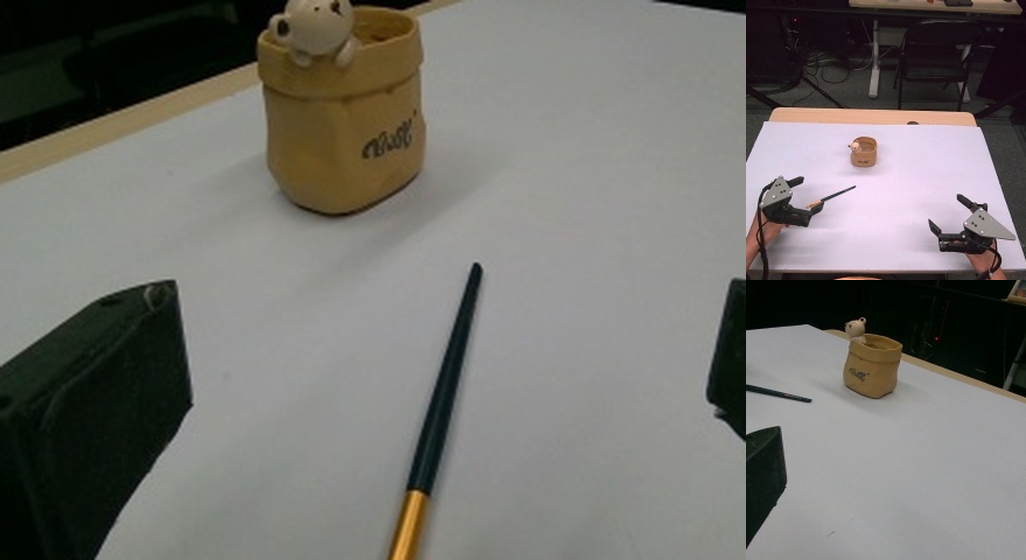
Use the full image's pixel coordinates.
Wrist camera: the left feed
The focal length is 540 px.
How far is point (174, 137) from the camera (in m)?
0.350
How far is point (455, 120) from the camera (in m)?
0.350
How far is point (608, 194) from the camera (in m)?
0.277
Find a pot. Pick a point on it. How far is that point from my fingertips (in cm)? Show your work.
Where the fingertips would meet: at (459, 307), depth: about 11.2 cm
Pot: at (343, 112), depth: about 23.7 cm
Forward = object depth - fingertip depth = 23.7 - 11.2 = 12.5 cm
Right of the fingertips: about -4.0 cm
Down from the fingertips: about -8.4 cm
Total distance = sqrt(forward^2 + right^2 + down^2) = sqrt(12.5^2 + (-4.0)^2 + (-8.4)^2) = 15.6 cm
